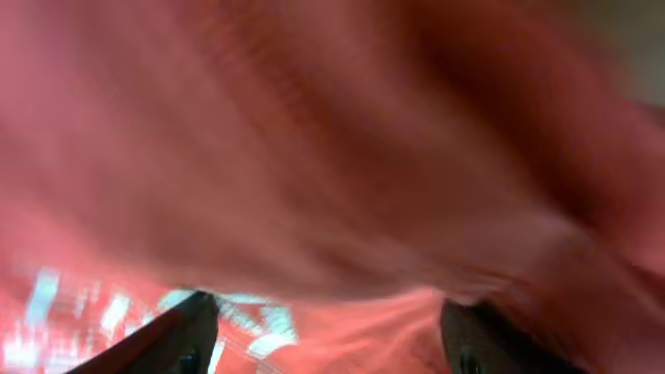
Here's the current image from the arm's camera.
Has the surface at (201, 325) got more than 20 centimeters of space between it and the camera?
No.
